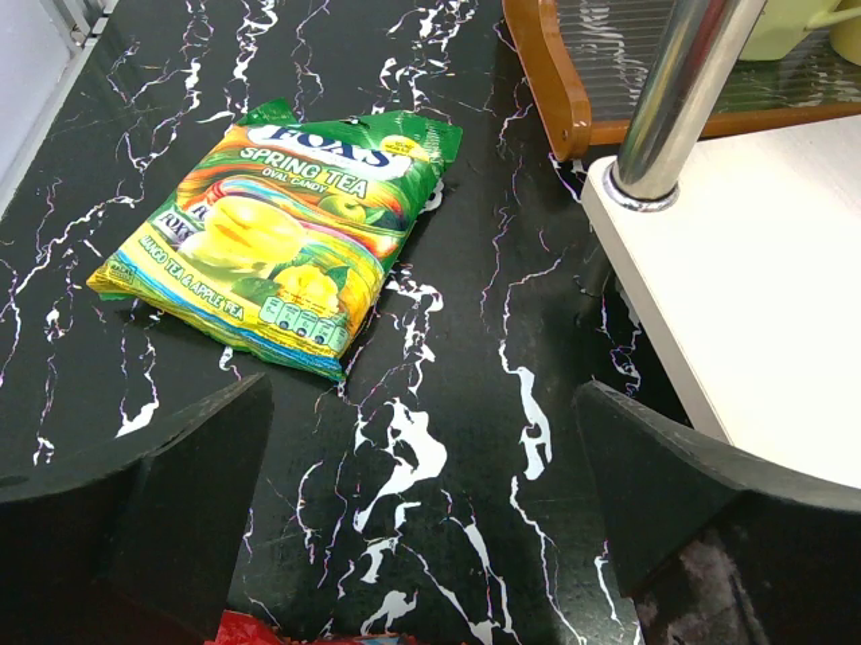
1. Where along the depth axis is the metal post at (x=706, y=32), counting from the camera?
15 centimeters.
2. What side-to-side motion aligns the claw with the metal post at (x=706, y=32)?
8 centimeters to the right.
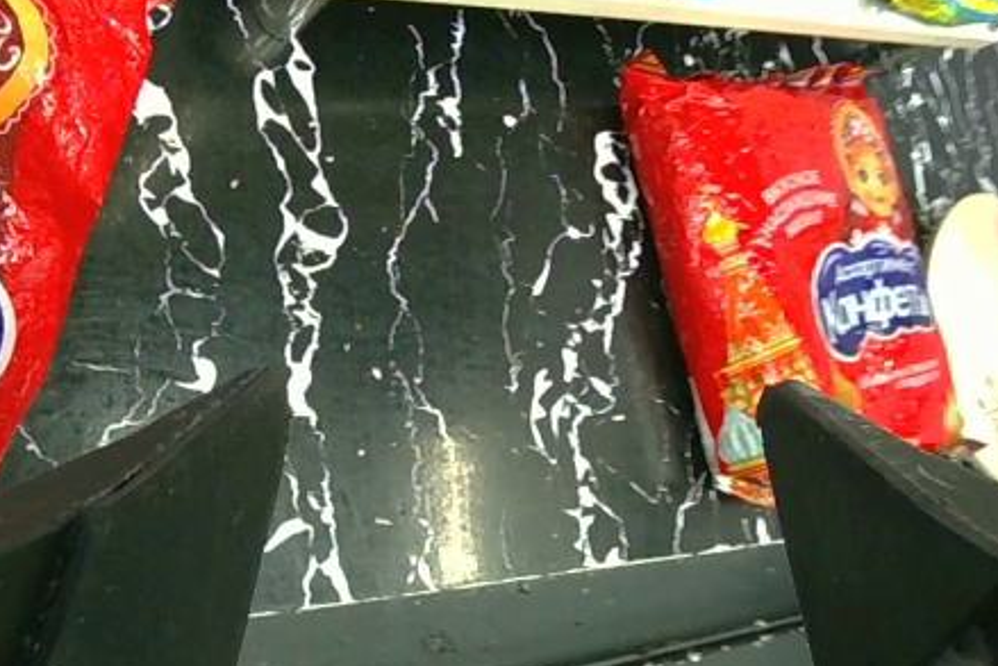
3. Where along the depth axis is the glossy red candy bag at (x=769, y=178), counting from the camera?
42 centimeters.
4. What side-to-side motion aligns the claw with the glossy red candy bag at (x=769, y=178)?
11 centimeters to the right.
